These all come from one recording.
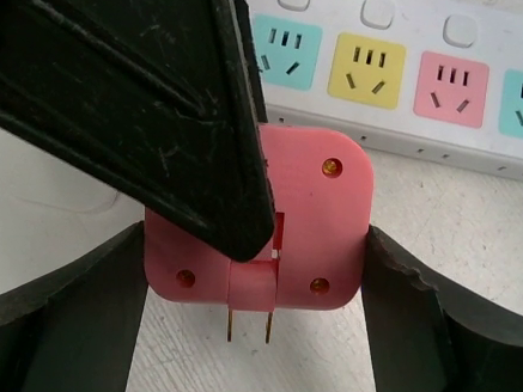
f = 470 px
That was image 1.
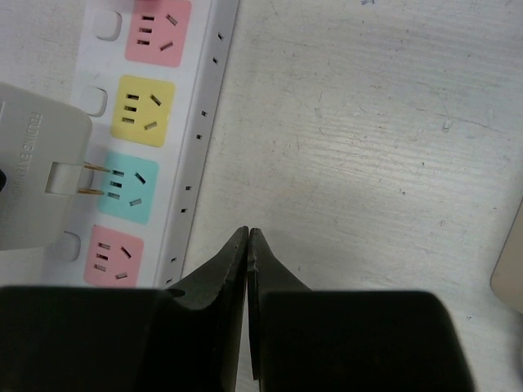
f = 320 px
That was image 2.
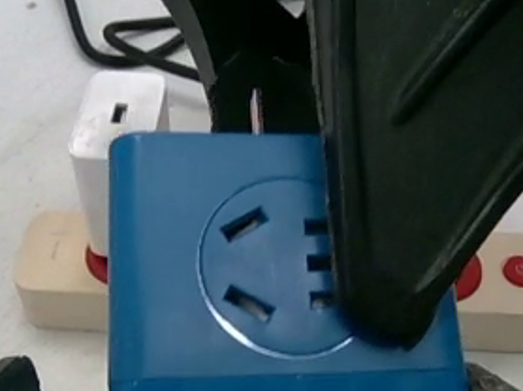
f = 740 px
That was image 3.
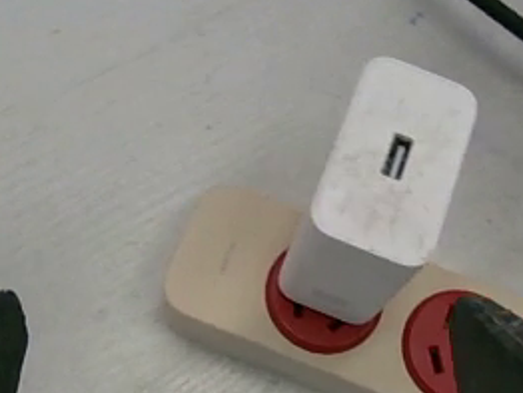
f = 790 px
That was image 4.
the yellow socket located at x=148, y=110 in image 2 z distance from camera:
7 in
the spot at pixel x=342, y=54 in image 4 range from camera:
12 in
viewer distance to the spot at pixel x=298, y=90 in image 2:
7 in
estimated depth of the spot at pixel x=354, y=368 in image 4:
9 in
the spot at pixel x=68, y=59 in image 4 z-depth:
12 in
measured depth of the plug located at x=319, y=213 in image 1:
5 in
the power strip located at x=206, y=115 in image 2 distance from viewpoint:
7 in
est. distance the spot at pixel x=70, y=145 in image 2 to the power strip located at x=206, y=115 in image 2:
3 in
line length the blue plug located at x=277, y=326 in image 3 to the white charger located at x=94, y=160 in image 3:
7 in
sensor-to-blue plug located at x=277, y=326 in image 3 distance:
5 in
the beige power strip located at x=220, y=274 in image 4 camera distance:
9 in
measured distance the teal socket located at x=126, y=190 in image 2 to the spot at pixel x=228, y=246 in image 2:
3 in
